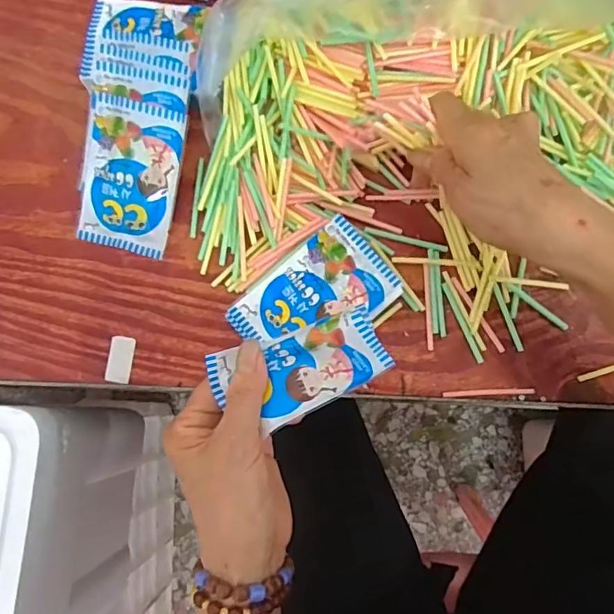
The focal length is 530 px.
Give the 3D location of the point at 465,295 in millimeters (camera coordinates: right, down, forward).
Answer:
(113, -8, 375)

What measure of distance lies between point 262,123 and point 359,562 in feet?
1.270

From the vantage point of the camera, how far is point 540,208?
28.3 cm

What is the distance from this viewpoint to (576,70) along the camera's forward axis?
37.2cm

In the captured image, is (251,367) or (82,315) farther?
(82,315)

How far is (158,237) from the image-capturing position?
387 mm

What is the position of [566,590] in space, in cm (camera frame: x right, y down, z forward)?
(21.3, 23.3, 43.1)

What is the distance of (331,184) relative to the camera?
0.378 m

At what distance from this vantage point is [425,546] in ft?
3.069

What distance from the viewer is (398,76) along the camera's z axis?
37.7cm

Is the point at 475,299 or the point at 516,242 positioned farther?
the point at 475,299

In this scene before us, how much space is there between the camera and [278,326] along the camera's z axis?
1.213 ft

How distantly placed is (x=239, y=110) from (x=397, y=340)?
201 mm

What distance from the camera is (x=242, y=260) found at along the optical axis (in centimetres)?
37.8

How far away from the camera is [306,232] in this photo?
37.5 cm

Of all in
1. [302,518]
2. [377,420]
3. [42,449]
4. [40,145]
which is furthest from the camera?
[377,420]

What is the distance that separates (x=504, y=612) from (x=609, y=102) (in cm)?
41.6

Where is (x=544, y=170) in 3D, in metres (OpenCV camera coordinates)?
(0.132, -0.076, 0.293)

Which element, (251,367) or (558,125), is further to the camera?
(558,125)

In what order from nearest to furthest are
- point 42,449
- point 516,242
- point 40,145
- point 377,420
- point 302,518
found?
point 516,242 → point 42,449 → point 40,145 → point 302,518 → point 377,420

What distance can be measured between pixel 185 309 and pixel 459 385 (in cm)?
20.2

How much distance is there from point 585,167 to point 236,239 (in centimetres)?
26.0

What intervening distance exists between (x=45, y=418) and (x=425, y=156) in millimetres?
313
